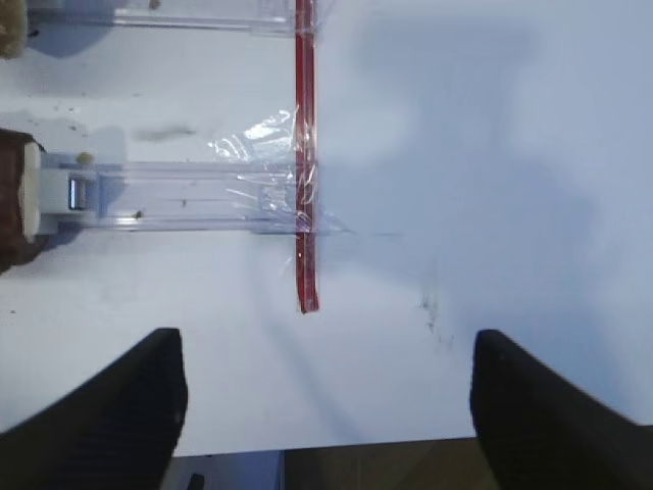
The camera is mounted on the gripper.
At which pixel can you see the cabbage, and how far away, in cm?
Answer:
There isn't a cabbage in this view.
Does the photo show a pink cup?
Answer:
no
